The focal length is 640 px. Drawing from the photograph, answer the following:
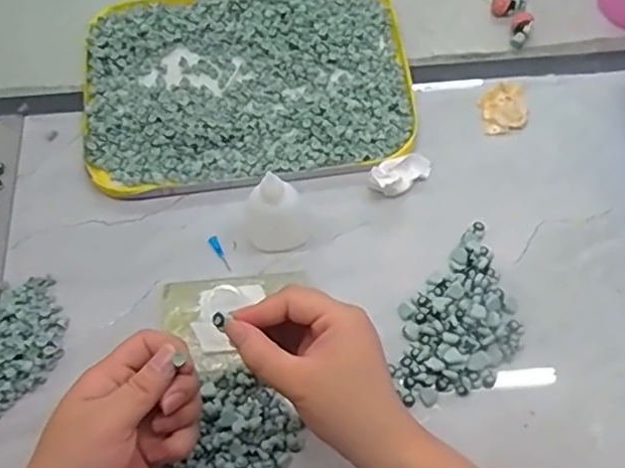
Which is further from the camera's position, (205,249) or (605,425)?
(205,249)

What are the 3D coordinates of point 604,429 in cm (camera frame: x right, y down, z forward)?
(19.7, 13.2, 43.5)

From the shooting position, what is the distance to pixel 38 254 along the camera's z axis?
0.504 m

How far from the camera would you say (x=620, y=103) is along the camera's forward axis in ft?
1.797

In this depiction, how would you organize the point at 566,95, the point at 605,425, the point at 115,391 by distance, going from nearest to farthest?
the point at 115,391 < the point at 605,425 < the point at 566,95

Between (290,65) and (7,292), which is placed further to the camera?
(290,65)

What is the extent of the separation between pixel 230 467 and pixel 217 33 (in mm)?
375

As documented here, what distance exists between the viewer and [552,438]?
434 mm

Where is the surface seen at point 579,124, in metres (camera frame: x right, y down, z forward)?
(0.223, -0.092, 0.540)

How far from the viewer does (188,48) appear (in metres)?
0.584

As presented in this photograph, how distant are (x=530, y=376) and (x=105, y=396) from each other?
0.285 meters

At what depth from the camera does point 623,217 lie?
50.8 centimetres

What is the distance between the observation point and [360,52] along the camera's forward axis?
56.7 centimetres

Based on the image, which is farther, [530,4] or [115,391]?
[530,4]

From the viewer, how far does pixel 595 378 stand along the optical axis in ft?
1.482

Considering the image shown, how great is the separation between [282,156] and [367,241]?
0.099 meters

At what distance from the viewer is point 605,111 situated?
1.787 feet

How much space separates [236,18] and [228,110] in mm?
102

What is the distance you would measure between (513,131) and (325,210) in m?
0.175

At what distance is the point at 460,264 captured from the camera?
1.585ft

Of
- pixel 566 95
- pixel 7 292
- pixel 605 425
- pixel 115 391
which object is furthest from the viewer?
pixel 566 95

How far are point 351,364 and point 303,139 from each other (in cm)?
23.3

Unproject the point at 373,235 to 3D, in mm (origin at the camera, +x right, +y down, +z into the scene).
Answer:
(48, 1, 507)
